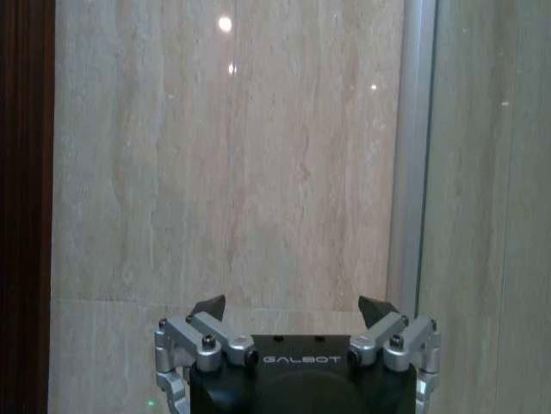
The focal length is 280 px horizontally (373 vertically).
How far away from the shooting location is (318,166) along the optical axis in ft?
1.468

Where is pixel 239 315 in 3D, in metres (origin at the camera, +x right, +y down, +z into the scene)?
(-0.061, 0.121, 0.436)

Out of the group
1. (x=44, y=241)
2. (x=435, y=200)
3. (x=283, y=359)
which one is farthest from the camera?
(x=435, y=200)

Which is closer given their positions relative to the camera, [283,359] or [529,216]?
[283,359]

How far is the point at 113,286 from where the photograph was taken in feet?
1.352

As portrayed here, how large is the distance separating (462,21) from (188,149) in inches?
17.76

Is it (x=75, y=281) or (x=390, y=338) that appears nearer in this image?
(x=390, y=338)

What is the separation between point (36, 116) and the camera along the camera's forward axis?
37.1 cm

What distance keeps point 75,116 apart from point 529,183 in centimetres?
72.4

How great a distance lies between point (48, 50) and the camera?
0.372 metres

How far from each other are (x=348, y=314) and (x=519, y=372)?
30.7 centimetres

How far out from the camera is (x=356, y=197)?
0.455 metres

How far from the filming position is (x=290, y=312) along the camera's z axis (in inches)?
17.50

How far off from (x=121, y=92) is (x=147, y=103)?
38 millimetres

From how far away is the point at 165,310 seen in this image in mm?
423

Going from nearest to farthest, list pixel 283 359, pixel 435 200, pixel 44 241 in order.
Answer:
pixel 283 359 → pixel 44 241 → pixel 435 200

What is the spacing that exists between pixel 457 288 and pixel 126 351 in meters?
0.526

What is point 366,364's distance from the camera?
12.4 cm

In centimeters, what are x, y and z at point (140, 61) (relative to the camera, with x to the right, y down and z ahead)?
(-20.4, -16.4, 41.3)

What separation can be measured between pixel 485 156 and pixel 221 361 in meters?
0.516

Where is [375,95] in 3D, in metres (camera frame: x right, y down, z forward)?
(0.157, -0.140, 0.458)

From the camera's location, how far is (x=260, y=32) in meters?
0.433

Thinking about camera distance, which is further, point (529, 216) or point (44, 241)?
point (529, 216)
